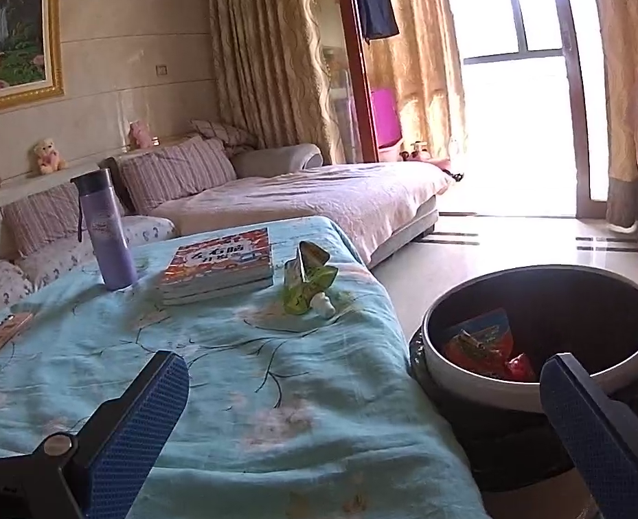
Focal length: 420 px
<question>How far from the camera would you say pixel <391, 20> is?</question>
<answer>10.5 feet</answer>
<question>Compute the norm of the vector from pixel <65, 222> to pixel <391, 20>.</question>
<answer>9.8 feet</answer>
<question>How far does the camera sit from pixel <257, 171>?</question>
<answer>8.7 feet</answer>
